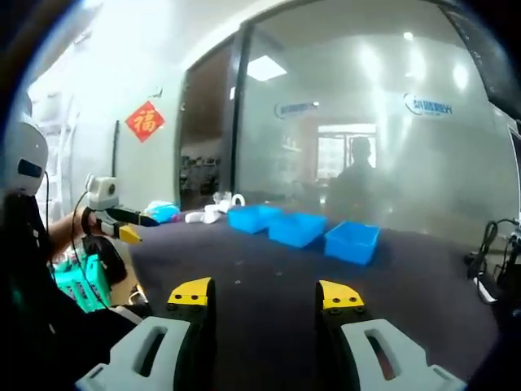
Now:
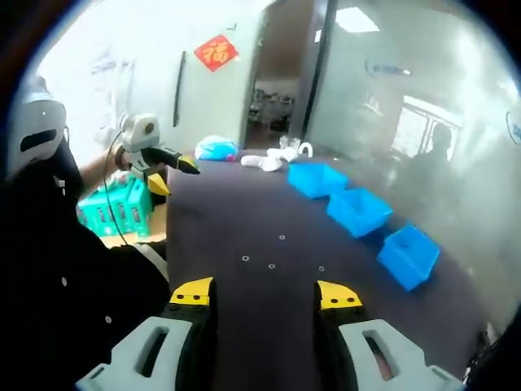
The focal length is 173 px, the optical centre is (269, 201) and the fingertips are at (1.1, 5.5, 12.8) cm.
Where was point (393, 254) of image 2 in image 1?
[338, 244]
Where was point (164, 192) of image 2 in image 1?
[135, 238]
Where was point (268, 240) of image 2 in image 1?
[228, 266]
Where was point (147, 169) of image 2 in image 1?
[117, 223]
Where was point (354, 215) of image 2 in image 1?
[295, 230]
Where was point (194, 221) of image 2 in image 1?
[162, 268]
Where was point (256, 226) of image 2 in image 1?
[214, 259]
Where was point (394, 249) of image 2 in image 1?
[338, 240]
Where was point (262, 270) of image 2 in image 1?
[229, 286]
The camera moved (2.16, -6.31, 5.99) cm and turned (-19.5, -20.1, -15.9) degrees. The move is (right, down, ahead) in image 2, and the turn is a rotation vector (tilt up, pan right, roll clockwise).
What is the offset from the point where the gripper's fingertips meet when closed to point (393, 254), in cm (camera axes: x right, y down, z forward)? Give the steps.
Match in image 1: (338, 244)
Lens distortion: too large to triangulate
Estimated depth ≈ 25.2 cm
Right of the camera ≈ 23.4 cm
Down from the camera ≈ 10.1 cm
From the fingertips = (right, down, depth) − fingertips = (23.4, 10.1, 25.2) − (1.1, 5.5, 12.8) = (22.3, 4.6, 12.4) cm
If I closed now, would that point be between the fingertips? no
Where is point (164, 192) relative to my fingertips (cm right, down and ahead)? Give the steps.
Match in image 1: (135, 238)
Lens distortion: too large to triangulate
Estimated depth ≈ 23.3 cm
Right of the camera ≈ -16.2 cm
Down from the camera ≈ -1.3 cm
From the fingertips = (right, down, depth) − fingertips = (-16.2, -1.3, 23.3) − (1.1, 5.5, 12.8) = (-17.3, -6.8, 10.5) cm
If I closed now, would that point be between the fingertips? no
